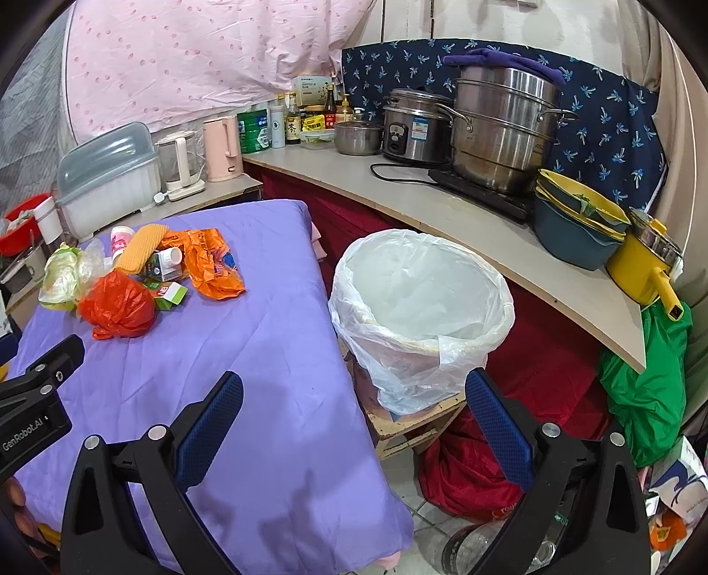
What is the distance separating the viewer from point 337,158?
849 mm

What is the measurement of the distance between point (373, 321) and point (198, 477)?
0.257 metres

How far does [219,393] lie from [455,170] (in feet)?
2.357

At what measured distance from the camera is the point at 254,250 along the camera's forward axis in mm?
457

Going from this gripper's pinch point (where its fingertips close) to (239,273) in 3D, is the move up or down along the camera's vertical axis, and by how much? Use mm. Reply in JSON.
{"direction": "up", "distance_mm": 74}

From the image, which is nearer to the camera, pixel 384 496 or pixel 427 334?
pixel 384 496

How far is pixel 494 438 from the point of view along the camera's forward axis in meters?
0.077

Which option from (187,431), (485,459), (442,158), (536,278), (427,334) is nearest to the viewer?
(187,431)

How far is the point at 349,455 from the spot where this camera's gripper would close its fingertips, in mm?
144

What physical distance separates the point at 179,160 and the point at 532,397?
1188 millimetres

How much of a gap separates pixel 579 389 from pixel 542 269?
0.280m

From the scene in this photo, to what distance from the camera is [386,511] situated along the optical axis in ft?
0.617

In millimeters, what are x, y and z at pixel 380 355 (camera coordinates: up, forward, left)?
(-68, 314, -29)

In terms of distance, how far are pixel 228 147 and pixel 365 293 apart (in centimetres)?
76.9

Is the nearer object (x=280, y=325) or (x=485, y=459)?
(x=280, y=325)

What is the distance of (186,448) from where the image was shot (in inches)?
2.38

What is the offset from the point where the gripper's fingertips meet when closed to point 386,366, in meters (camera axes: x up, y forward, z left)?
(-0.045, 0.190, -0.036)

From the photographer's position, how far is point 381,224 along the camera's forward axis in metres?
0.607

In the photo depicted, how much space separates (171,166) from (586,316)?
46.25 inches

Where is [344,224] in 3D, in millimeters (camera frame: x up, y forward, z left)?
(205, 747, 31)

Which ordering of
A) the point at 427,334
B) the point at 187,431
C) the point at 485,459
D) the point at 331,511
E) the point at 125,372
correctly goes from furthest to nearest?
the point at 485,459
the point at 427,334
the point at 125,372
the point at 331,511
the point at 187,431

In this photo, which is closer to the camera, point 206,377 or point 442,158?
point 206,377

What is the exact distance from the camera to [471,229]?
483 millimetres

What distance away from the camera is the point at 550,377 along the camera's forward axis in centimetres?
46.7

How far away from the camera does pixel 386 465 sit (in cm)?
83.7

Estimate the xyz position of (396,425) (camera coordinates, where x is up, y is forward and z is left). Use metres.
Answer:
(-0.239, 0.472, -0.076)

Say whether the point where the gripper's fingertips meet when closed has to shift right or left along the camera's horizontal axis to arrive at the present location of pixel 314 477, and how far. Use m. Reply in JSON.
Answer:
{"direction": "left", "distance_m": 0.038}
